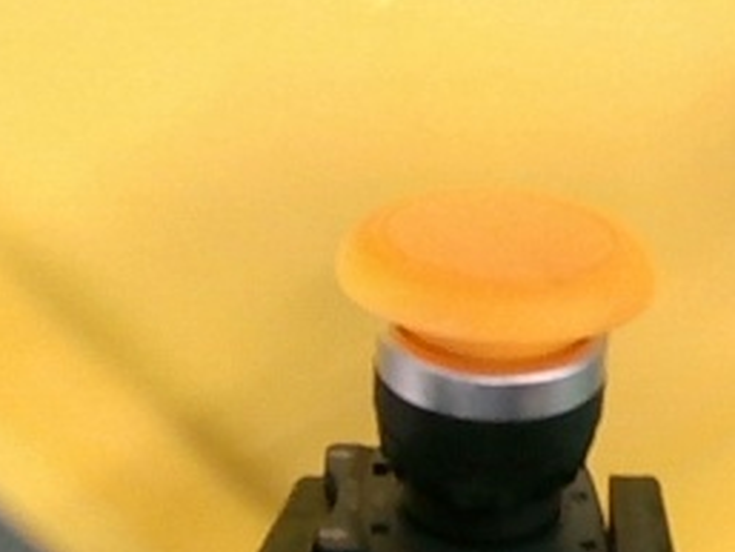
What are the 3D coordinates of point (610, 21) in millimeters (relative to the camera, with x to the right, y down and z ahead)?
(52, -55, 229)

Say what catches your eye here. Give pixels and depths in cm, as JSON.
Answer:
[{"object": "yellow button", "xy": [493, 330], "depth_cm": 12.5}]

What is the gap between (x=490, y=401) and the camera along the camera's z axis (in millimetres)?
128

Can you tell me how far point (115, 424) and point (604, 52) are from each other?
0.141 meters

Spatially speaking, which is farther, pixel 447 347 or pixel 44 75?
pixel 44 75

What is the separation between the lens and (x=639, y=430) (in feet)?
0.899

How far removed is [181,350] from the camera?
27.2cm

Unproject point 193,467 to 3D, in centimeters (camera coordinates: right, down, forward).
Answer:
(-4.1, 4.5, 28.1)

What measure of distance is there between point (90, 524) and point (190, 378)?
3.8 centimetres

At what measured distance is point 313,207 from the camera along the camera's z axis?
9.98 inches

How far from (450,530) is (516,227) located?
38mm

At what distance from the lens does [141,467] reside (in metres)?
0.273

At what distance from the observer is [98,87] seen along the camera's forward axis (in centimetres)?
24.5

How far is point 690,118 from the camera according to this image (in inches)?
9.34

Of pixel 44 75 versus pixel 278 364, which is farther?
pixel 278 364

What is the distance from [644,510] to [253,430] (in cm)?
14.8

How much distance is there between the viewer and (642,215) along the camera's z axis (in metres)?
0.249

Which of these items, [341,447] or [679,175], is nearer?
[341,447]
